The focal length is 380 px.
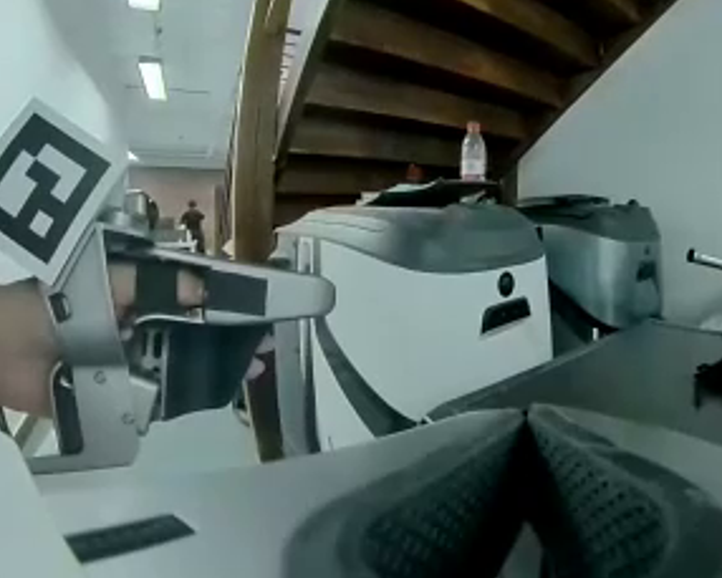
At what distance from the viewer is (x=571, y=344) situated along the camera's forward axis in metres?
1.117

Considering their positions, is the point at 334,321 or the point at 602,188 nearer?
the point at 334,321

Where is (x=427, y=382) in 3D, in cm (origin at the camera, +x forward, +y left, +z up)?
(70.5, -11.3, -17.1)

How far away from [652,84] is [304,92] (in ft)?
4.597

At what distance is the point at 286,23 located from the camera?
1.434 m

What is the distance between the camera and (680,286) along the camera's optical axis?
1193 millimetres

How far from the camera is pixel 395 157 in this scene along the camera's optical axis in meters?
1.737

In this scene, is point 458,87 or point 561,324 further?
point 458,87

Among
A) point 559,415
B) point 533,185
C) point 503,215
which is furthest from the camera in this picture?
point 533,185

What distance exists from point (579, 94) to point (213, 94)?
426.6cm

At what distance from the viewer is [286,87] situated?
4.553 feet

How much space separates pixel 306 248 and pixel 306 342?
0.201 meters

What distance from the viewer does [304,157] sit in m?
1.718

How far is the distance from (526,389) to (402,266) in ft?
1.059

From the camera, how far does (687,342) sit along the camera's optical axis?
0.470 meters

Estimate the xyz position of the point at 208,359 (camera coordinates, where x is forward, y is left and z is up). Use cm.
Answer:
(24.5, 9.1, -4.2)

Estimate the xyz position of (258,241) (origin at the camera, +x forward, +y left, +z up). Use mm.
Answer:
(1595, 403, 178)

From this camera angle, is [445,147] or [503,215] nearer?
[503,215]

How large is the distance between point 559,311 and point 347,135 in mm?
1140

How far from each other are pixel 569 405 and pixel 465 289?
34.3 cm

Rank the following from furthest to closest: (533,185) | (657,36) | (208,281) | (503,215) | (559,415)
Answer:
(533,185), (657,36), (503,215), (208,281), (559,415)

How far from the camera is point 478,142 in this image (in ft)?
2.928

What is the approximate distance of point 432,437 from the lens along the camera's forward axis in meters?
0.098
